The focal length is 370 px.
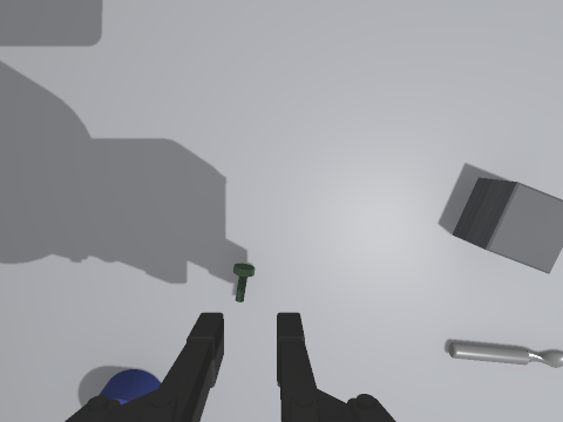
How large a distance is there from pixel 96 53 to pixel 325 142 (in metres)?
0.13

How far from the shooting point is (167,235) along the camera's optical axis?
21.0 centimetres

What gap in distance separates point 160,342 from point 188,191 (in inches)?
3.63

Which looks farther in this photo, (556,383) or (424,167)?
(556,383)

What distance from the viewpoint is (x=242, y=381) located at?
225mm

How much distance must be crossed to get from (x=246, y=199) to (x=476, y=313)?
0.501ft

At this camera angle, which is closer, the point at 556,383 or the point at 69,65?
the point at 69,65

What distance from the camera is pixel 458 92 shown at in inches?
7.97

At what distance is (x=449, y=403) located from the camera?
0.23 meters

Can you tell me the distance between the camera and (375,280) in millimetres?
217

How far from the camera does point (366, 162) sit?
0.21 m

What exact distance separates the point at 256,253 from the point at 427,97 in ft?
0.42

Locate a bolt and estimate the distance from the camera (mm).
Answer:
(243, 279), 207 mm

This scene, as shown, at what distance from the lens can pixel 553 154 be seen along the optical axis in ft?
0.69

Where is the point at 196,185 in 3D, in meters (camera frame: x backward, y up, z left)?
(-0.206, 0.014, 0.047)

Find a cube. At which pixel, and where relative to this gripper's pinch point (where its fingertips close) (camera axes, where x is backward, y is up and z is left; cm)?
[517,222], offset (-2.4, 4.6, -12.6)

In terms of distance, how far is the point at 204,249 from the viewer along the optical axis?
212mm

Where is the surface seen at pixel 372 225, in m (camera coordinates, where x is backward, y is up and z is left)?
(-0.212, -0.008, -0.052)
